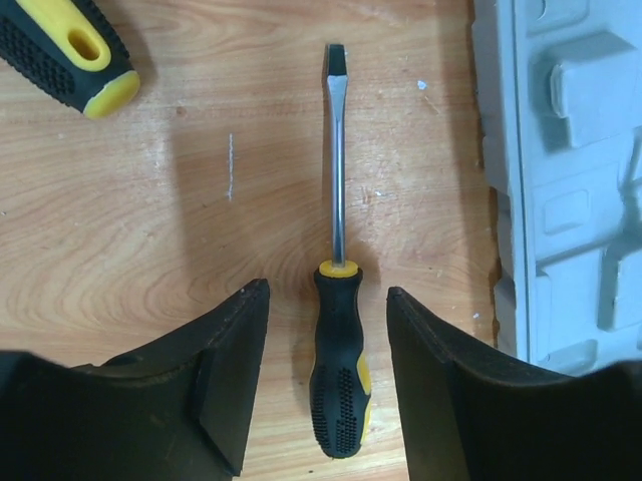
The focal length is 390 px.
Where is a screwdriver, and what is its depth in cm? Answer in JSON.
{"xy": [339, 381], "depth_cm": 14.7}
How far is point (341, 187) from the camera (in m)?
0.141
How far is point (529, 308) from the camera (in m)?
0.152
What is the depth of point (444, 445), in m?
0.073
